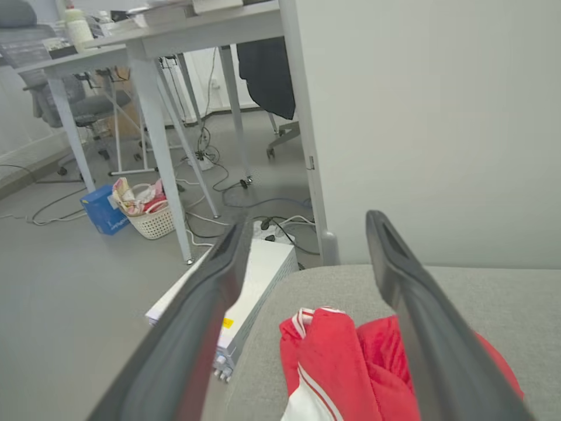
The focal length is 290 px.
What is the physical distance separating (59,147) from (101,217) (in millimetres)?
1749

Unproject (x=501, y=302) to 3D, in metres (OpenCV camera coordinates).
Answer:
(0.279, 0.117, 0.340)

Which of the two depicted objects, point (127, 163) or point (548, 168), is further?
point (127, 163)

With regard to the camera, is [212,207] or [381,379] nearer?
[381,379]

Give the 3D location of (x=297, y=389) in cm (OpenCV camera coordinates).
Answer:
(1.8, 18.4, 29.4)

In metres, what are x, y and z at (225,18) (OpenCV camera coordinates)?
(-0.118, -0.418, 0.606)

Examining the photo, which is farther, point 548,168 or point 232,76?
point 232,76

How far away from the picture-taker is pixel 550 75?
392 mm

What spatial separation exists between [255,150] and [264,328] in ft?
5.859

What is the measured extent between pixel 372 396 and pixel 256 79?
1.734m

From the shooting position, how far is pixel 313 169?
633mm

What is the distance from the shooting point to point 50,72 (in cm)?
118.8

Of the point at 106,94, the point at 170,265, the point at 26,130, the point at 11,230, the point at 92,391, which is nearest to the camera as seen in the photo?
the point at 92,391

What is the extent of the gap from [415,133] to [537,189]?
0.826ft

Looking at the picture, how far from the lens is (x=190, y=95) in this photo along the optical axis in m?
2.233

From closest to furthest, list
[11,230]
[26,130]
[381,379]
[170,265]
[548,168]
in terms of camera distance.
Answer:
[381,379], [548,168], [170,265], [11,230], [26,130]

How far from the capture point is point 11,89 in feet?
7.445

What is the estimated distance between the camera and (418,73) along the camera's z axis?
18.00 inches

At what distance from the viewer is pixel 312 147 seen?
0.604 metres

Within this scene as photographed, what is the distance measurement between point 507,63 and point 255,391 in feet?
1.928

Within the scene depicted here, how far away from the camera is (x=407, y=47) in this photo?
44.2 centimetres

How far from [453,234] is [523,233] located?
0.428ft

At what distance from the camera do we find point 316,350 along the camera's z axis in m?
0.281
